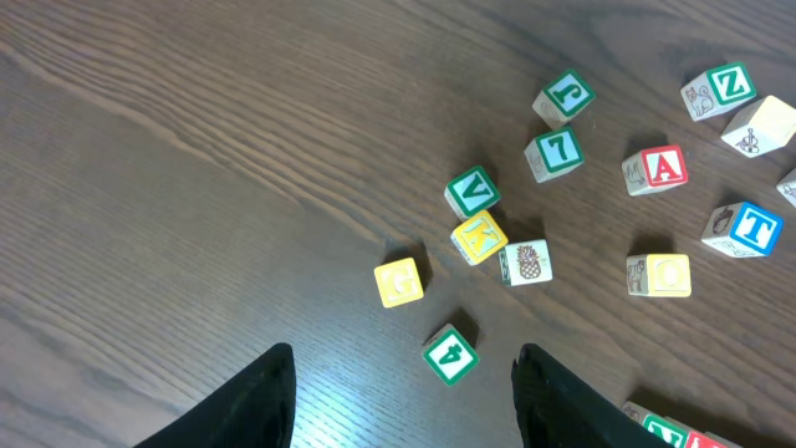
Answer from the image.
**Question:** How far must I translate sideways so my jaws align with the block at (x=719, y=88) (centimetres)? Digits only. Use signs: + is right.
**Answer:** +24.1

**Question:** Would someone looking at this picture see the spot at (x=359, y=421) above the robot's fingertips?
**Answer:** No.

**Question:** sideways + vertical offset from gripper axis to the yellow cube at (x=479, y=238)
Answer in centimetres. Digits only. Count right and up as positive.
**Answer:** +5.7, -6.6

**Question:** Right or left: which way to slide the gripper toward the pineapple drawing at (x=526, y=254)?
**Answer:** right

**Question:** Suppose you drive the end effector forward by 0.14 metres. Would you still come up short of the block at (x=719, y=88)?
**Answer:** Yes.

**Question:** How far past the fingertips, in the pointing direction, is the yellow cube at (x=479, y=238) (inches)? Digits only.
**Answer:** 7.4

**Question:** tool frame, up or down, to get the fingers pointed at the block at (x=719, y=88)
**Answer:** up

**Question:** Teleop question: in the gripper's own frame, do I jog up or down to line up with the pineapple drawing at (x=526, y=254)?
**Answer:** down

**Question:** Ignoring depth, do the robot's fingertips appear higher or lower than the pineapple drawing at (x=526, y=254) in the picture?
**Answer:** Lower.

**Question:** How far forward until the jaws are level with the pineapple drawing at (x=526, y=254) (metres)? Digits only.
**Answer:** 0.181

